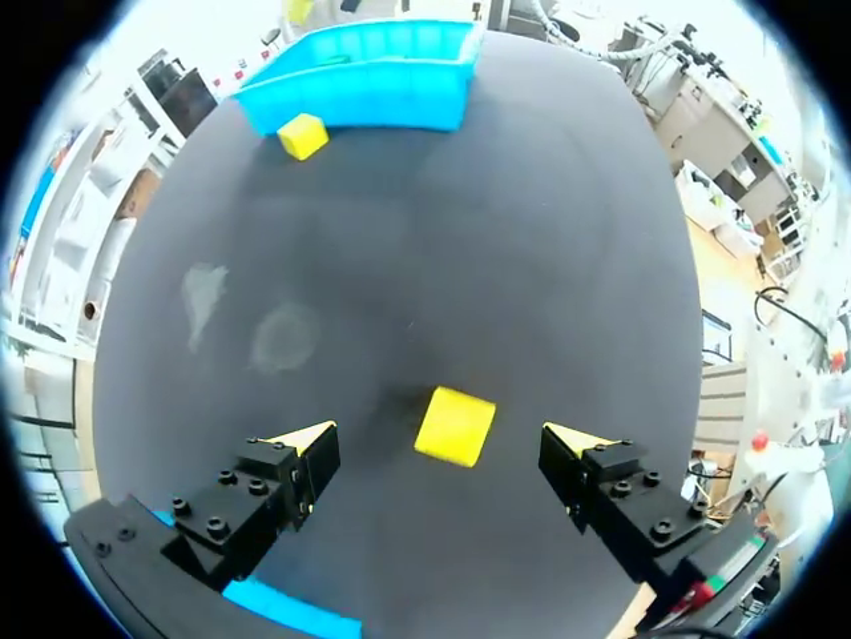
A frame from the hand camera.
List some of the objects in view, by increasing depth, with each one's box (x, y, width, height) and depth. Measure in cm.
1. yellow cube: [415, 386, 81, 81], 12.4 cm
2. yellow cube: [278, 113, 50, 48], 17.6 cm

